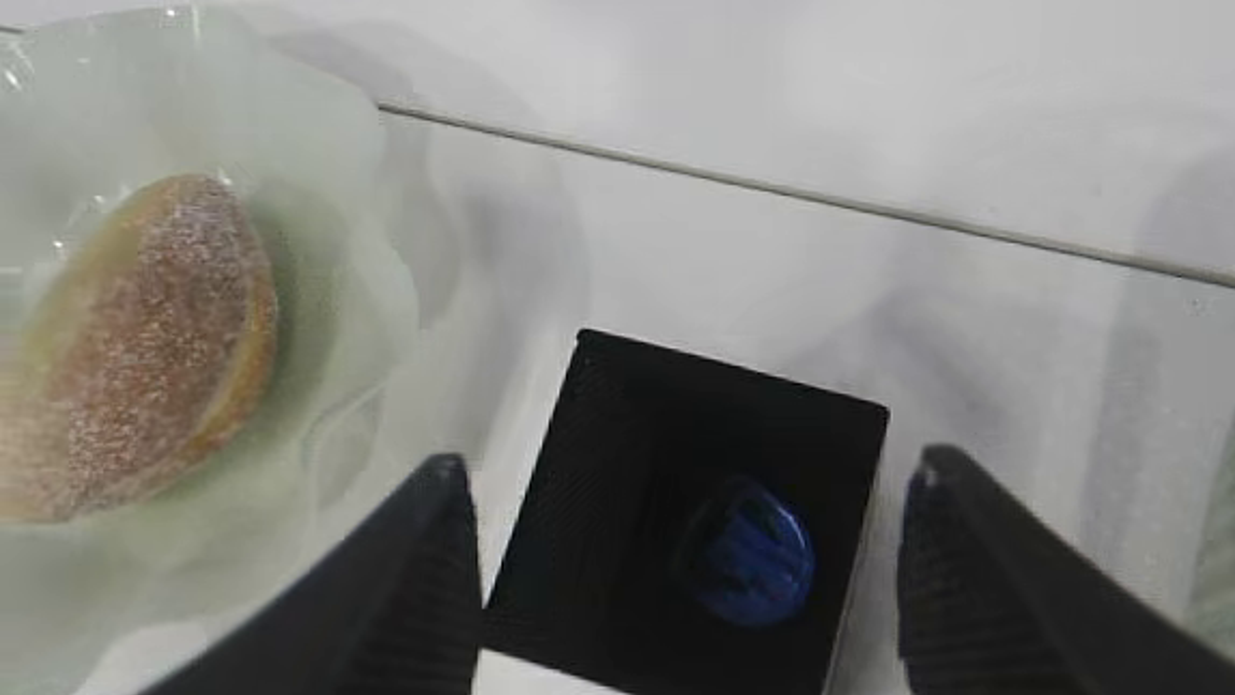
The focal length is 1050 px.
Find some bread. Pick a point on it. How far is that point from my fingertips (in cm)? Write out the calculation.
Where the fingertips would meet: pixel (682, 478), depth ≈ 12.1 cm
Bread: pixel (134, 341), depth ≈ 30.7 cm
Ahead = object depth - fingertip depth = 30.7 - 12.1 = 18.6 cm
Right of the fingertips ≈ -16.0 cm
Down from the fingertips ≈ -0.1 cm
Straight-line distance = sqrt(ahead^2 + right^2 + down^2) = sqrt(18.6^2 + (-16.0)^2 + (-0.1)^2) = 24.5 cm
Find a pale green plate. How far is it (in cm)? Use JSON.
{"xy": [368, 246], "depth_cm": 32.8}
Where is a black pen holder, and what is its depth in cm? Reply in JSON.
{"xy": [691, 534], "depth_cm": 30.7}
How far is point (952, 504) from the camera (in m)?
0.102
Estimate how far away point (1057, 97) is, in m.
0.362
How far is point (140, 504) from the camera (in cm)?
35.2
